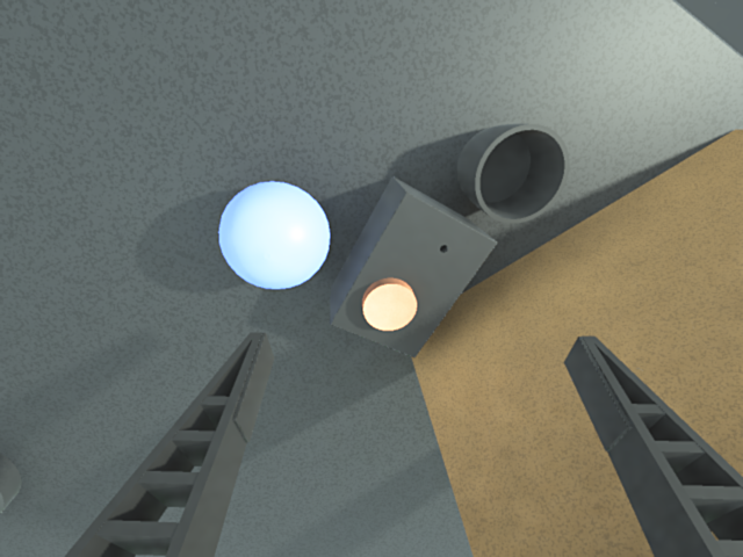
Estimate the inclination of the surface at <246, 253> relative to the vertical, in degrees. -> 69
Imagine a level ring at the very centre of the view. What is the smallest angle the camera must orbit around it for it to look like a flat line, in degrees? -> 64
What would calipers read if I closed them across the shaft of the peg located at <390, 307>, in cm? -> 3
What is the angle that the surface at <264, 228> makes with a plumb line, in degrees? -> 64
